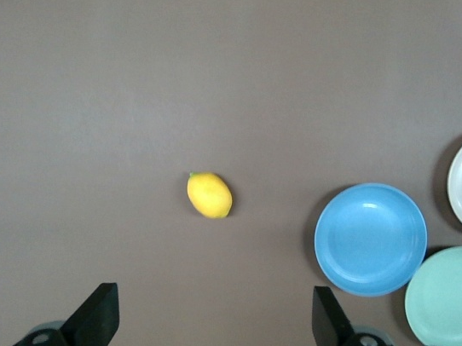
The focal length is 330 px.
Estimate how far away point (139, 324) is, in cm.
61.0
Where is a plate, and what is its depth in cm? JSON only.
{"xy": [372, 233], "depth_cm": 59.0}
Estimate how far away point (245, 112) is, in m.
0.587
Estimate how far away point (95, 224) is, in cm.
59.9
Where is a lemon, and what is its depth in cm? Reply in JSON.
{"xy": [210, 197], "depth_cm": 54.1}
